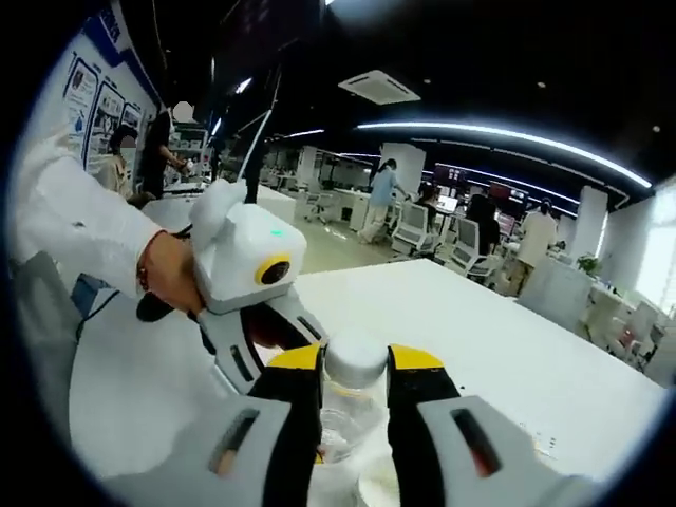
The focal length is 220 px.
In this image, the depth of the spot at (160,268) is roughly 0.13 m.
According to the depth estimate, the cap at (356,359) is 0.10 m from the camera.
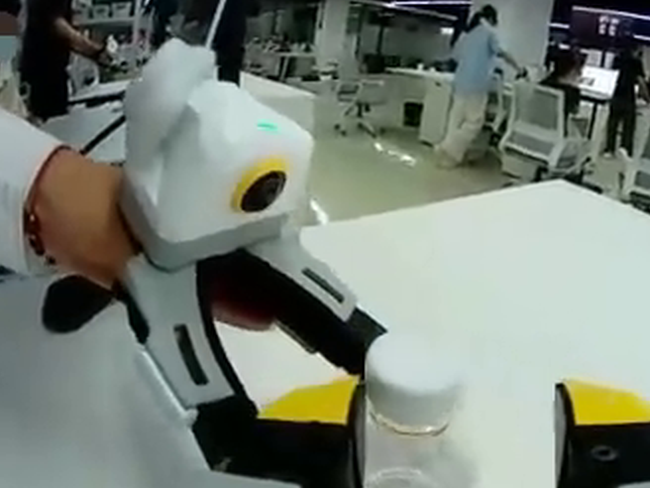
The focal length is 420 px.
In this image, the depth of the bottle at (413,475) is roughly 0.13 m.
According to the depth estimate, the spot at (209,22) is 0.42 m from the camera.
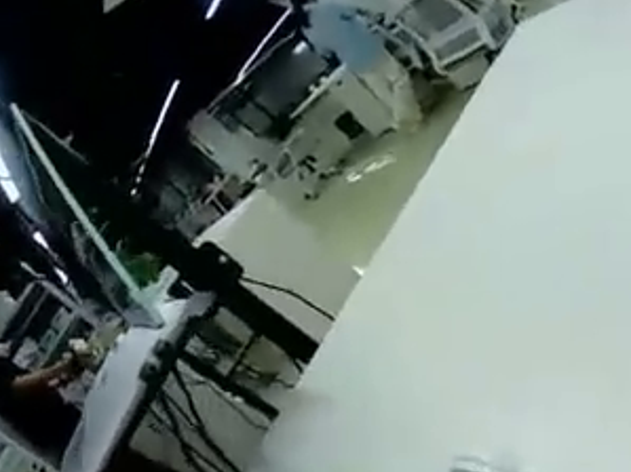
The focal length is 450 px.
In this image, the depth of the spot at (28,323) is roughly 4.15 m.
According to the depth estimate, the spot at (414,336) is 0.35 m from the camera.
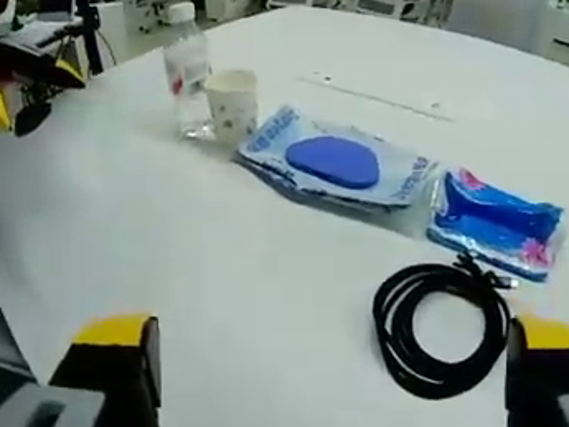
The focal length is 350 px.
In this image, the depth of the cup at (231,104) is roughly 0.38 m.
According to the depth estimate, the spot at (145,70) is 0.68 m from the camera.
